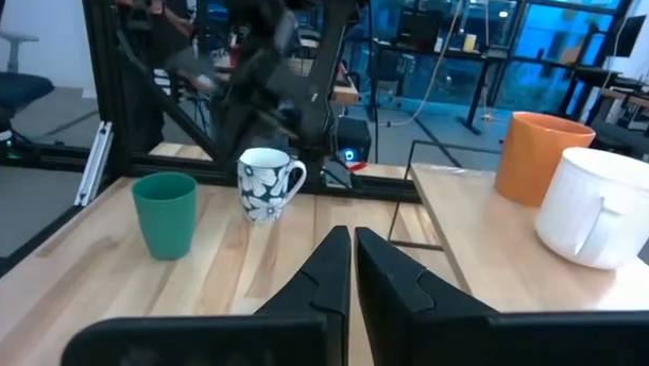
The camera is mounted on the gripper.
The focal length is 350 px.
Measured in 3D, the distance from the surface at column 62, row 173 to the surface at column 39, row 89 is 2.10 m.
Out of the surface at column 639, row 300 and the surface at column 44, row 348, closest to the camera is the surface at column 639, row 300.
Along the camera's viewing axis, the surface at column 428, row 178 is 0.46 m out.
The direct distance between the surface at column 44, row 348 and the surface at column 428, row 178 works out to 0.46 m.
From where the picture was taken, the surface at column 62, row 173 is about 0.65 m away.
